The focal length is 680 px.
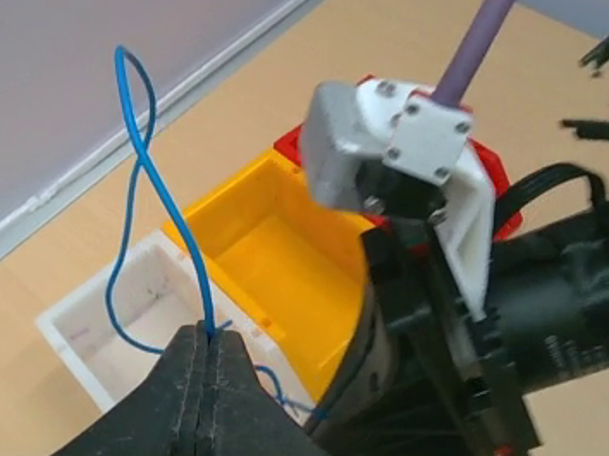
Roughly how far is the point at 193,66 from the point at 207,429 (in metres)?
0.682

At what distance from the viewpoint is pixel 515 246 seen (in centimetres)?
24.8

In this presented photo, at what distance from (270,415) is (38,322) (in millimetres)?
425

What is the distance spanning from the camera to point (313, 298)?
0.567 meters

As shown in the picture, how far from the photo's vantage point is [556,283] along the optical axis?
0.233 metres

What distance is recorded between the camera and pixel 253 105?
0.704 metres

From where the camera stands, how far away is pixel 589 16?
76.5cm

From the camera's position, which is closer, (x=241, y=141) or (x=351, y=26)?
(x=241, y=141)

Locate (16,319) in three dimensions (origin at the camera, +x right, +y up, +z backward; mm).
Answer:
(-250, -79, -560)

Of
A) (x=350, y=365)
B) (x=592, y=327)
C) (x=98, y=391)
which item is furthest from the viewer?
(x=98, y=391)

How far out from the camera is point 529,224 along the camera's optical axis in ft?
2.006

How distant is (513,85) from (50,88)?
45.4 centimetres

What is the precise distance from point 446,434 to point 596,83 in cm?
54.1

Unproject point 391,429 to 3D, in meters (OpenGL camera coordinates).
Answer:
(0.036, -0.084, -0.280)

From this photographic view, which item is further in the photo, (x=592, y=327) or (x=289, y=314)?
(x=289, y=314)

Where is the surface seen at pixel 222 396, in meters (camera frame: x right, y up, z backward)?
(-0.012, -0.025, -0.098)

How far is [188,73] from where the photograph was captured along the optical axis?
72.6cm

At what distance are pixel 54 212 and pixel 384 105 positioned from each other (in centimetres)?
50.8

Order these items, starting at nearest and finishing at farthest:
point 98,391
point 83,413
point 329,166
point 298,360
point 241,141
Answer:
point 329,166, point 98,391, point 298,360, point 83,413, point 241,141

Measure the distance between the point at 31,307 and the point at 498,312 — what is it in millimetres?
455

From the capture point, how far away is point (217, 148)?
67.1 centimetres

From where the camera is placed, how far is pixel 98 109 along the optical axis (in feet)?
2.126

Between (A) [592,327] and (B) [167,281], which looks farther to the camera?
(B) [167,281]
